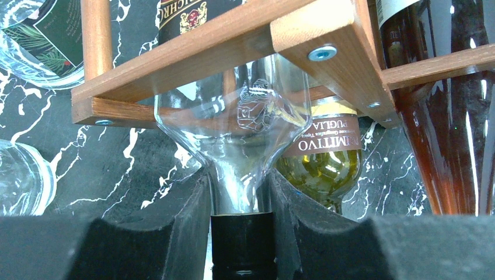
For the dark bottle @ (x=430, y=29), what's the left/right correction for the gripper?
[A] right: 12.9 centimeters
[B] left: 12.9 centimeters
[A]
Tell me the sideways offset of the wine rack @ (x=288, y=27) relative to the end effector.
Right: 1.4 centimeters.
How far does the hand need to go straight ahead to be even with the dark bottle @ (x=430, y=29)?
[A] 8.4 centimeters
[B] 16.3 centimeters
[A]
I need the approach-axis distance from the fingertips to the label @ (x=332, y=134).
[A] 4.5 centimeters
[B] 8.5 centimeters
[A]
lateral delta fingertips to the label @ (x=332, y=134)
[A] right: 7.0 centimeters
[B] left: 7.0 centimeters
[A]
